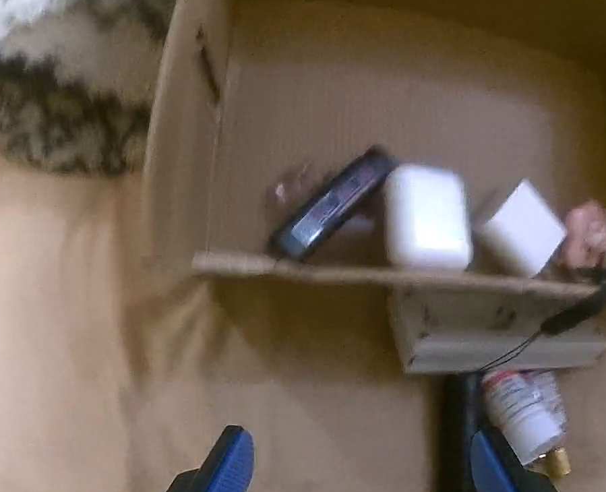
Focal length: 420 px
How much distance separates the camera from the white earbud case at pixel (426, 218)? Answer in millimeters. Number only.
188
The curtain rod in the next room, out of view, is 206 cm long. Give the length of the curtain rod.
206 cm
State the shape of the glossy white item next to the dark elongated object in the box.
A rounded rectangle
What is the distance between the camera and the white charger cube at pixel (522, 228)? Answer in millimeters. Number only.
199
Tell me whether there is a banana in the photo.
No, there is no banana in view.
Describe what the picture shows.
A slightly blurry view from above of a cardboard box holding a dark elongated object and some white items, with more items below it and two blue-and-black gripper fingertips at the bottom edge.
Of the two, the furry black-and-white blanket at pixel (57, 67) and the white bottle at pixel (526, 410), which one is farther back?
furry black-and-white blanket
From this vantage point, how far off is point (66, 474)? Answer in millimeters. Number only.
152
